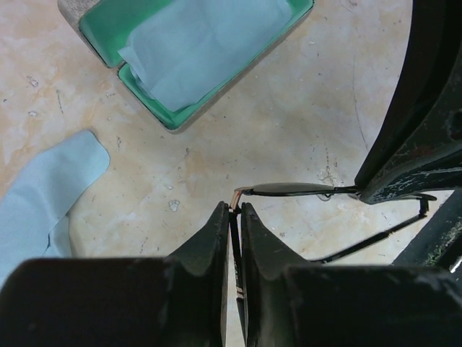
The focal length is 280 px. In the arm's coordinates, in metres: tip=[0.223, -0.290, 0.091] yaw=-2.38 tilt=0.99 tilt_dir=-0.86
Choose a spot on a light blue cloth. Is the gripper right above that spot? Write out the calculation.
Light blue cloth: at (47, 187)
Spot straight below the gripper: (230, 208)
Gap right in the picture ≈ -0.128 m
Gap up in the picture ≈ 0.015 m
Picture right, in the arm's axes = (cos(yaw), sin(yaw)) = (cos(-2.38), sin(-2.38)) = (-0.724, -0.690)
Picture up, in the arm's axes = (-sin(yaw), cos(yaw)) = (0.690, -0.724)
Move = gap right * picture right + gap up * picture up = -0.128 * (-0.724, -0.690) + 0.015 * (0.690, -0.724) = (0.103, 0.077) m
Target = tip + move = (0.223, -0.290) + (0.103, 0.077) = (0.326, -0.213) m
Length of the move = sqrt(0.103^2 + 0.077^2) = 0.129 m
Lined up (within 0.02 m)? 0.129 >= 0.02, so no
